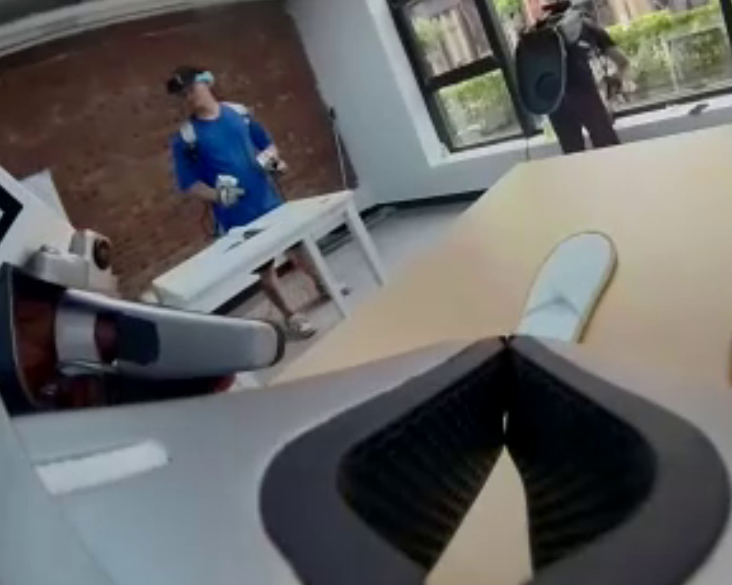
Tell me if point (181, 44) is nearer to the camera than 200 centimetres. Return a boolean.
false

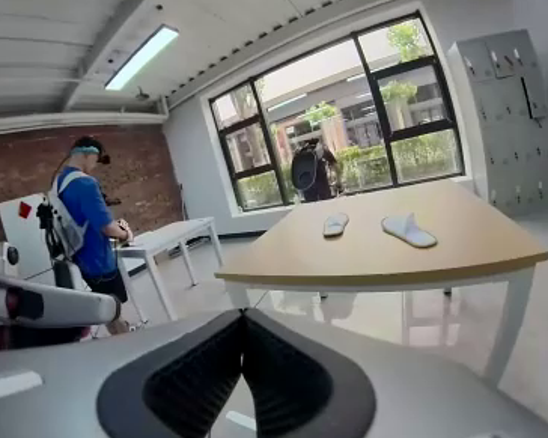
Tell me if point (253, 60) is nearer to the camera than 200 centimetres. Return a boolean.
false

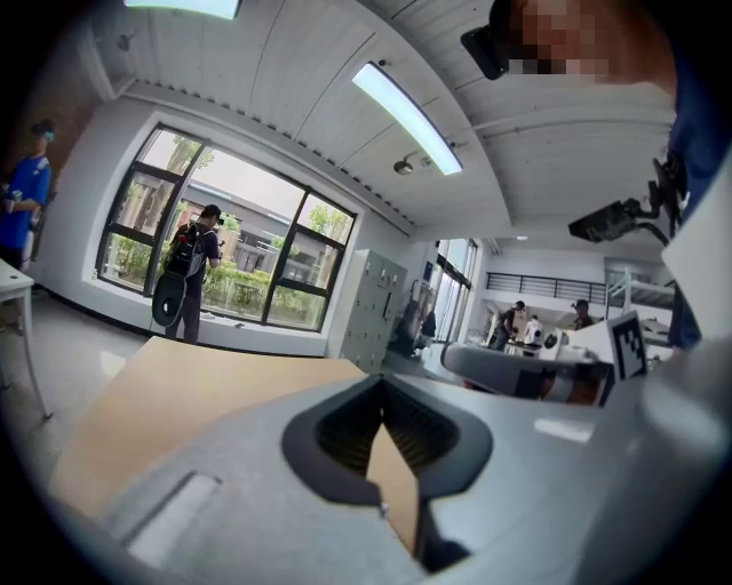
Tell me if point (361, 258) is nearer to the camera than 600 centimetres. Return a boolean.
true

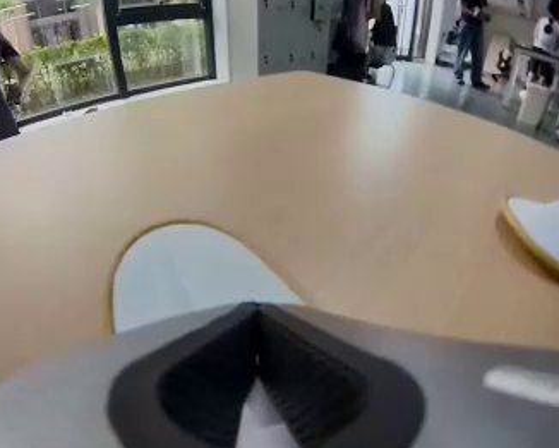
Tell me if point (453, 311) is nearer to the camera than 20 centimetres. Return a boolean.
true

